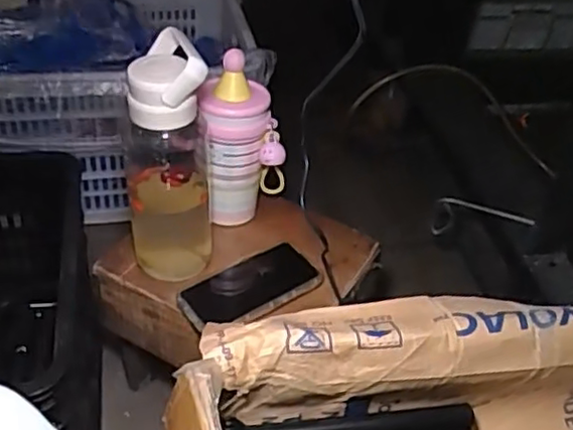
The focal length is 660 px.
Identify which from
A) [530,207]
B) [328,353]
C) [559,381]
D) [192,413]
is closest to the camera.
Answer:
[192,413]

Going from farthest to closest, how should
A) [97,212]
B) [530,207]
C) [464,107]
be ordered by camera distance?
[464,107] → [97,212] → [530,207]

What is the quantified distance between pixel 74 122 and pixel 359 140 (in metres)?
0.57

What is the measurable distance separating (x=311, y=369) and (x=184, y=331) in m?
0.23

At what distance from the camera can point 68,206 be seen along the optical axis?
34.72 inches

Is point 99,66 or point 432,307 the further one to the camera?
point 99,66

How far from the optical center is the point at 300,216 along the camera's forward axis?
2.798 feet

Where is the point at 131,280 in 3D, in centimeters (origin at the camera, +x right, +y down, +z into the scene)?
(-18.1, 7.7, 78.2)

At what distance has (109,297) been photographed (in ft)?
2.63

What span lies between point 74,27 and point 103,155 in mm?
205

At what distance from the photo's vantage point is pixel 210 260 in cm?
78.5

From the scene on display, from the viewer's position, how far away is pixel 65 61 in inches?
38.86

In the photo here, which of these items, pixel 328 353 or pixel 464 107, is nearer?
pixel 328 353

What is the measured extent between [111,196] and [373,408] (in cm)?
69.5

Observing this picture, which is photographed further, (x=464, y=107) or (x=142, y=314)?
(x=464, y=107)

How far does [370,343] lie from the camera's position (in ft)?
1.90

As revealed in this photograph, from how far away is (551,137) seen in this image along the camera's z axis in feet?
5.12

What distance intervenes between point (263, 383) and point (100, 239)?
70.9 cm

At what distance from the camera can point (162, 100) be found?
2.063 ft

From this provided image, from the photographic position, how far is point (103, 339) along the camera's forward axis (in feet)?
3.17

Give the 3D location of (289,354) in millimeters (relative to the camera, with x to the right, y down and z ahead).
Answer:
(3, 121, 573)

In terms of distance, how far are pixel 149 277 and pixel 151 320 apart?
0.05m

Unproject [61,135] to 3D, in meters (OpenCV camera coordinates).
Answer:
(-0.352, -0.125, 1.051)
